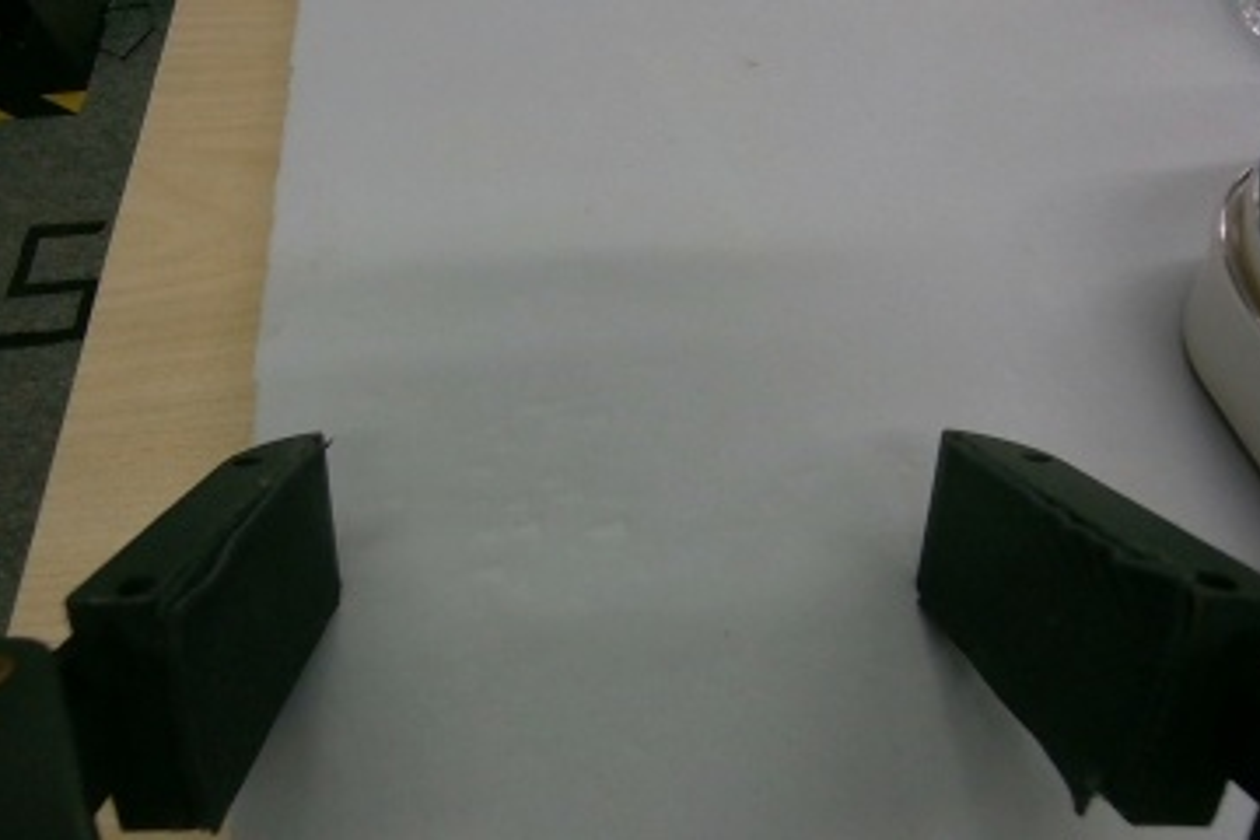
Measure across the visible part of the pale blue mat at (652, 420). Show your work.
True size ≈ 14.5 cm
Edge pixels: (260, 420), (1216, 420)
Size in pixels = 1216 - 260 = 956 px
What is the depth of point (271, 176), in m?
0.165
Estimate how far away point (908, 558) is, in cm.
10.5
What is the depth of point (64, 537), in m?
0.125
